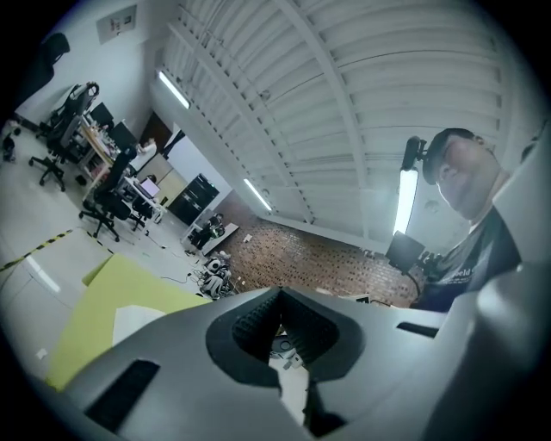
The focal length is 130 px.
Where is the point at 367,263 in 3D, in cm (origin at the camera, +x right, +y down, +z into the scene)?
(174.4, 81.7, 221.7)

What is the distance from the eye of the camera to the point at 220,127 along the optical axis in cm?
270.2

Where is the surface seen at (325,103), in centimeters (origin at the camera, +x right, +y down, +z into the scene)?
(57.8, -146.6, 124.2)

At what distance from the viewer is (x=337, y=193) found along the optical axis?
2368mm

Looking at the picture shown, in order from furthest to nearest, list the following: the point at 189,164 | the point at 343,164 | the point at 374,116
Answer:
the point at 189,164 > the point at 343,164 > the point at 374,116

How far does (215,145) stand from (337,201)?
11.570 ft

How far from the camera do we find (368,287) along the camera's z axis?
6.370 feet

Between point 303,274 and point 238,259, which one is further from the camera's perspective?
point 238,259

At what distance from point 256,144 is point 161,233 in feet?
11.55

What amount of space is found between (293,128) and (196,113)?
9.202 feet

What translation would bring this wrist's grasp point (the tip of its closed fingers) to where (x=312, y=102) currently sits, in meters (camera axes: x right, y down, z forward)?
(0.438, -1.589, 1.201)

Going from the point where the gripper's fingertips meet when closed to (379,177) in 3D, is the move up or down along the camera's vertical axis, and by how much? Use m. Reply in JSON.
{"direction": "up", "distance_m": 0.709}

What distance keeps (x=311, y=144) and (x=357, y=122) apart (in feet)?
2.59

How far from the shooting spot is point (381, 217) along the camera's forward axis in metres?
2.08

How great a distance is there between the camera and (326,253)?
282.3 centimetres

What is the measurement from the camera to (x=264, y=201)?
3.75 meters

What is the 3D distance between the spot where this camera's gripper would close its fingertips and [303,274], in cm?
295.8

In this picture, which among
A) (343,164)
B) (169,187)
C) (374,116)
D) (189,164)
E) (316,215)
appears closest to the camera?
(374,116)

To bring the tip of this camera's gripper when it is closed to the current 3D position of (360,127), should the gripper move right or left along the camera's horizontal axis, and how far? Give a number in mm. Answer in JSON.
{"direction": "right", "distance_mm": 995}

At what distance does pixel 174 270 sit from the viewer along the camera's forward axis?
6.587 ft

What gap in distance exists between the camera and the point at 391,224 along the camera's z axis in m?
2.03

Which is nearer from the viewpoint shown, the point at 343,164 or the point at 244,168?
the point at 343,164

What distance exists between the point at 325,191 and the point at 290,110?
1.62 meters

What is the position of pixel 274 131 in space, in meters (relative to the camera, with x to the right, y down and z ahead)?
(-0.074, -1.601, 2.042)

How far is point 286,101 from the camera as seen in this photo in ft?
4.81

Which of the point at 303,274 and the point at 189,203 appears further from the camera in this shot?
the point at 189,203

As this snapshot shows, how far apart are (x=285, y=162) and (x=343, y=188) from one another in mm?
1264
